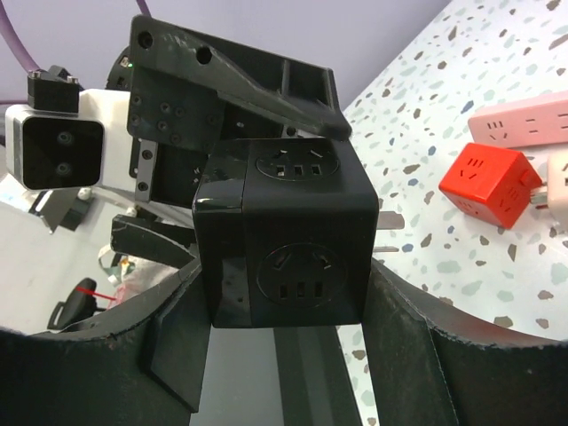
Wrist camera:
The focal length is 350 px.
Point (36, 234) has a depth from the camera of 2159 mm.
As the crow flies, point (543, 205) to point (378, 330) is 288 mm.
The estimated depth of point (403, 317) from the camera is 88 mm.
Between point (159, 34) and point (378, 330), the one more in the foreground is point (378, 330).
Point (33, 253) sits 2105 mm from the camera.
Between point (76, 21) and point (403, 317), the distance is 734 mm.
